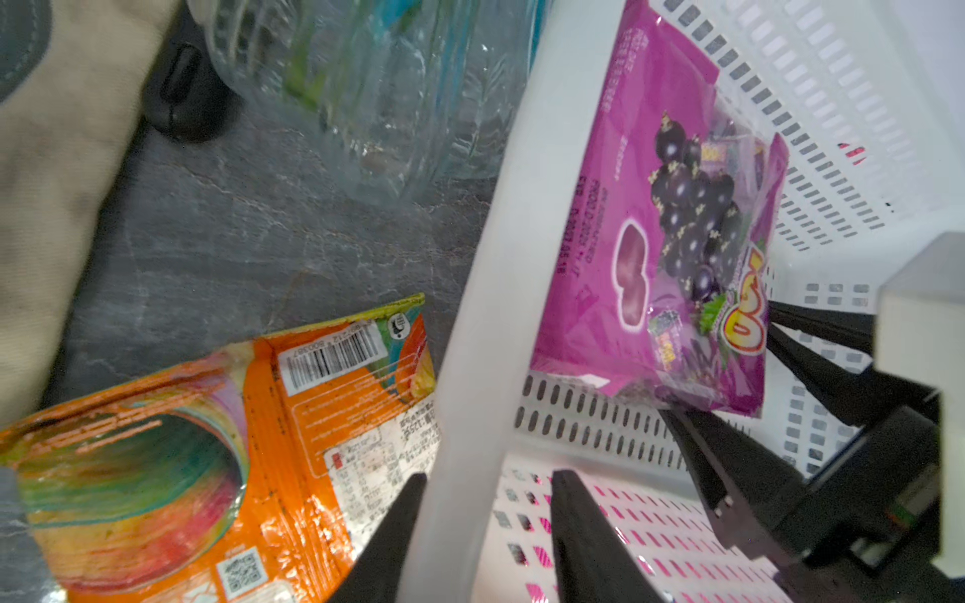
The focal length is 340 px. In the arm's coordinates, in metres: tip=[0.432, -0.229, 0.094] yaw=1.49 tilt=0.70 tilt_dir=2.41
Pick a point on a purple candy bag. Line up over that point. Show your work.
Purple candy bag: at (674, 234)
Where the gripper would land: (431, 436)
Error right in the picture ≈ 0.084 m
Error up in the picture ≈ 0.076 m
Picture right, in the arm's axes = (cos(yaw), sin(yaw)) = (cos(1.49), sin(1.49)) = (0.081, 0.997)
Picture up, in the arm's axes = (-sin(yaw), cos(yaw)) = (-0.997, 0.081)
Move = error right × picture right + error up × picture up = 0.084 × (0.081, 0.997) + 0.076 × (-0.997, 0.081) = (-0.069, 0.090) m
New position = tip + move = (0.432, -0.229) + (-0.069, 0.090) = (0.363, -0.139) m
Length of the move = √((-0.069)² + 0.090²) = 0.113 m
Lined up before the move (within 0.02 m)? 0.113 ≥ 0.02, so no
